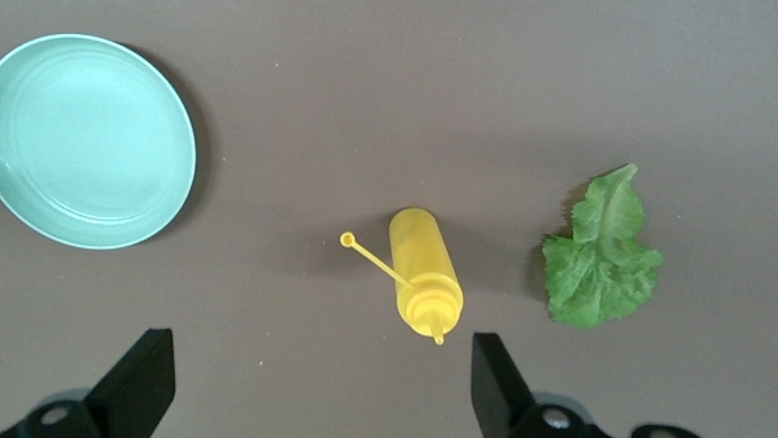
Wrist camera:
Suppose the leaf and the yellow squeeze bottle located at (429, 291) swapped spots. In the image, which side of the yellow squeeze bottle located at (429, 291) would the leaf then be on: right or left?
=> left
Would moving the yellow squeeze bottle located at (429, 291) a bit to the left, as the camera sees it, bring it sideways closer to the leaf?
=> no
